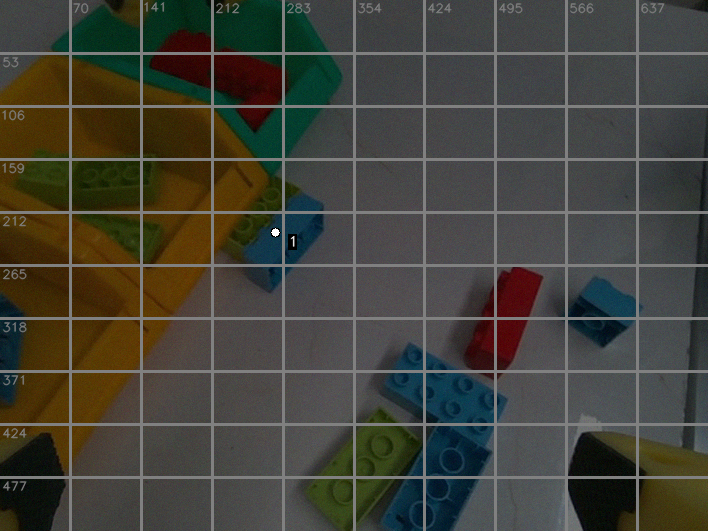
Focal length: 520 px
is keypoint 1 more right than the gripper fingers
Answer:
No.
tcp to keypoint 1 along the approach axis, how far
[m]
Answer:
0.243 metres.
